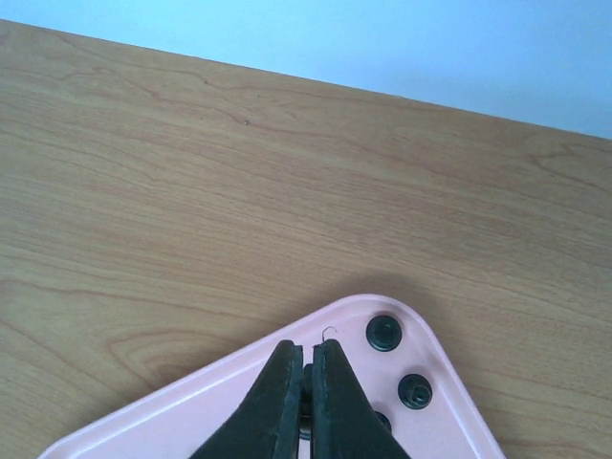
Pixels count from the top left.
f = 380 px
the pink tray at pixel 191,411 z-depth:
0.189 m.
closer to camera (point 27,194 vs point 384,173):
Point 384,173.
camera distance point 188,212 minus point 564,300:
0.047 m.
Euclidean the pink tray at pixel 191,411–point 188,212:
0.112 m.
